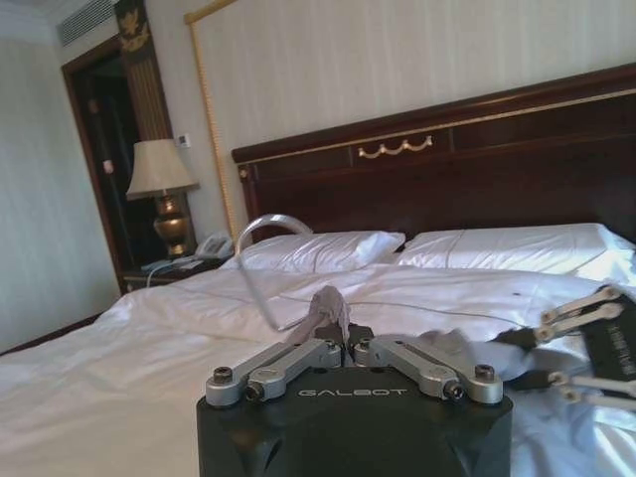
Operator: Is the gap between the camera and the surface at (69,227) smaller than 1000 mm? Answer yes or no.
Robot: no
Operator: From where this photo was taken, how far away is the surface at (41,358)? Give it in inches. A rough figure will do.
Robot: roughly 46 in
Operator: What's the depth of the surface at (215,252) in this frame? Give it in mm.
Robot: roughly 2279 mm
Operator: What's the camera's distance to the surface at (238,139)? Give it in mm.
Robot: roughly 2327 mm
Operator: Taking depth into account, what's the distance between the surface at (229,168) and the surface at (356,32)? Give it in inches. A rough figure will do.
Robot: roughly 43 in
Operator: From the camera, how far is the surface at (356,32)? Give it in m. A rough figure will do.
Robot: roughly 1.79 m
